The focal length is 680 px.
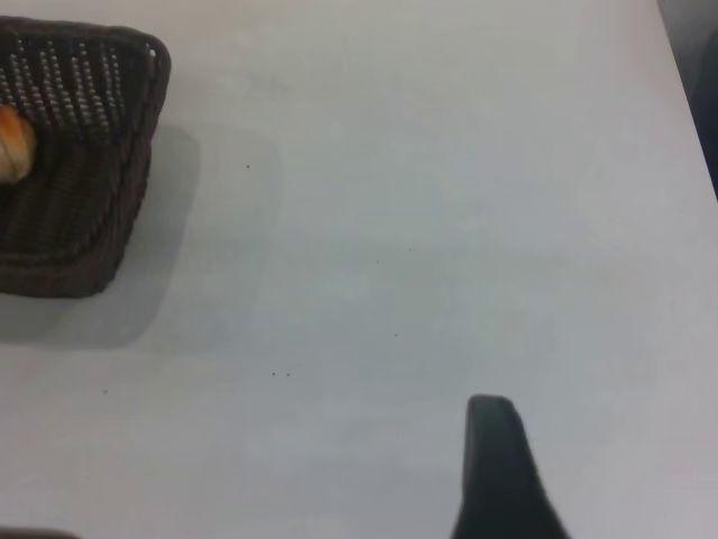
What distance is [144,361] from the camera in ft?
1.494

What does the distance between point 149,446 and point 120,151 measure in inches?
7.18

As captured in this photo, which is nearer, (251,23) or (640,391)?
(640,391)

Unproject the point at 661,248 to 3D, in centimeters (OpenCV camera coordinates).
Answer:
(23.1, -2.0, 51.6)

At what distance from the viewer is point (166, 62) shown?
459 mm

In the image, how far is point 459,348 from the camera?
468 mm

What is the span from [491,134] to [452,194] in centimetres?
7.4

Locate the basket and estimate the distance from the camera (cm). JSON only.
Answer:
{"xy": [79, 191], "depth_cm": 50.8}

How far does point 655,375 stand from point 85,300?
39.3cm

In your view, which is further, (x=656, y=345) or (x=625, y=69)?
(x=625, y=69)

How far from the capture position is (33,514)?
1.328ft

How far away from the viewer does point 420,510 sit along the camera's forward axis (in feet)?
1.356

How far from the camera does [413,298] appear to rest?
487 millimetres

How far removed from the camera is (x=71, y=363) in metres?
0.453

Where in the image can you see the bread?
(12, 142)

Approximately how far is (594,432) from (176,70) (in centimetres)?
44.1

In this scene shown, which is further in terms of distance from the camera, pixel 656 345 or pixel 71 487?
pixel 656 345

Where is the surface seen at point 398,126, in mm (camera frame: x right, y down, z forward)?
(38, -124, 569)

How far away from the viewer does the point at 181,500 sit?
411 millimetres
